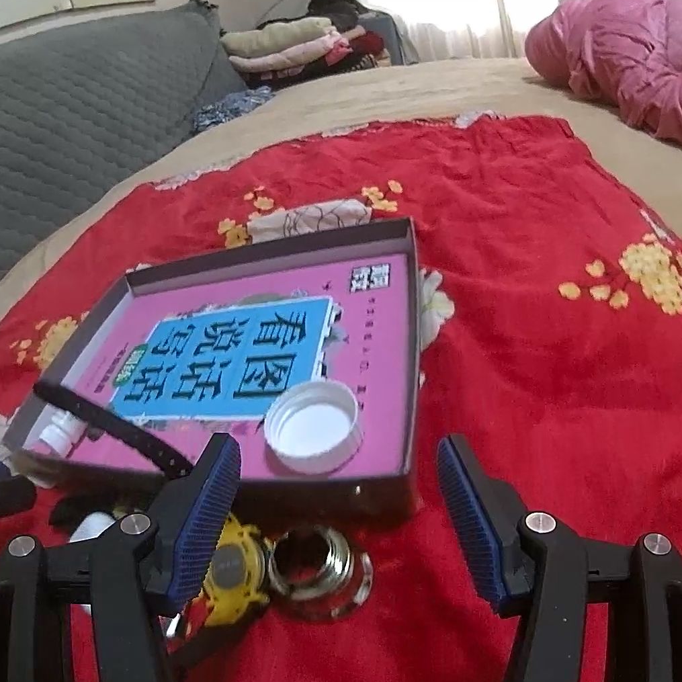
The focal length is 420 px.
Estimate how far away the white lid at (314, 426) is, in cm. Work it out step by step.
Real span: about 4.9 cm
Endpoints: (264, 435), (358, 419)
Apparent span = sqrt((358 - 264)^2 + (435 - 419)^2) = 95 px
Distance = focal length * real span / apparent span = 420 * 4.9 / 95 = 21.7 cm
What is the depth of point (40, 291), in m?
0.50
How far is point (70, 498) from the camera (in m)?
0.21
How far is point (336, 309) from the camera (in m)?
0.30
